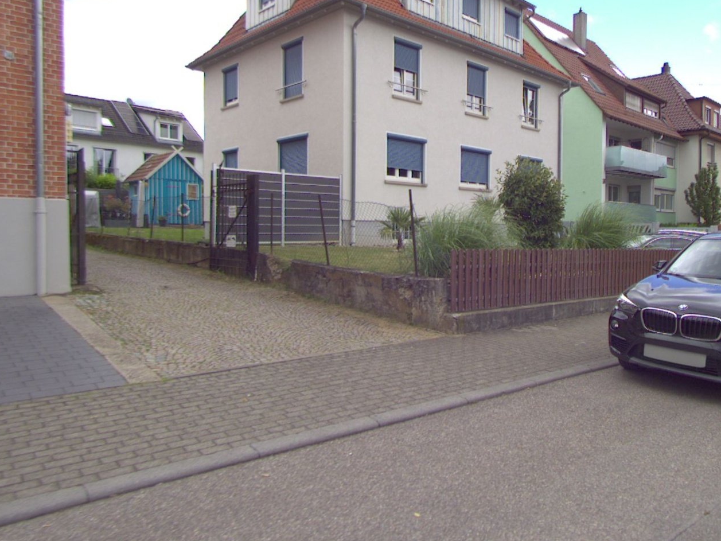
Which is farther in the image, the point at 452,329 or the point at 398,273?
the point at 398,273

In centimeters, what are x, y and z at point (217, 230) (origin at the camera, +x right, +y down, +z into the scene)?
(-307, -85, 1269)

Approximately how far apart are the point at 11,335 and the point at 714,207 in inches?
1425

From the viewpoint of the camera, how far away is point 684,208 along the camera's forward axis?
3452 centimetres

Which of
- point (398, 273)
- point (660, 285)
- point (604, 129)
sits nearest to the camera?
point (660, 285)

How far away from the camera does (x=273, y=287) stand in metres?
11.1

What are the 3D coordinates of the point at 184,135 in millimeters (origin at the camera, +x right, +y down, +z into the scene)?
(-14452, -10851, 48253)

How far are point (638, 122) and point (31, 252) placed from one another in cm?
2918

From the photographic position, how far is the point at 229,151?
2102 cm

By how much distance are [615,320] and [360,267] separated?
14.2 feet

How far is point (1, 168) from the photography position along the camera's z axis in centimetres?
904

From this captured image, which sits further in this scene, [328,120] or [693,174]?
[693,174]

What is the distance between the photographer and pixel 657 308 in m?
5.44

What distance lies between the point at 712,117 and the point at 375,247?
34.0m

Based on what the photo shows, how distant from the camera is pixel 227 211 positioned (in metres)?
12.3

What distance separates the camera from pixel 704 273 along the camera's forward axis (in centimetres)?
609

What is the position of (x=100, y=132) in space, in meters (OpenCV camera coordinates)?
(-18.79, -9.67, 42.87)

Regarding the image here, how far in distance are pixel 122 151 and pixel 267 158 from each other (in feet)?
97.5

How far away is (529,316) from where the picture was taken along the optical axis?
8783mm

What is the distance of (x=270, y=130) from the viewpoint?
18.7m

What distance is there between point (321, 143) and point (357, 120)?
1279mm

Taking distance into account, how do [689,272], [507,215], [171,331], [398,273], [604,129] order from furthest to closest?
[604,129] > [507,215] > [398,273] > [171,331] > [689,272]

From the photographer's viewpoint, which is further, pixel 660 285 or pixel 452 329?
pixel 452 329
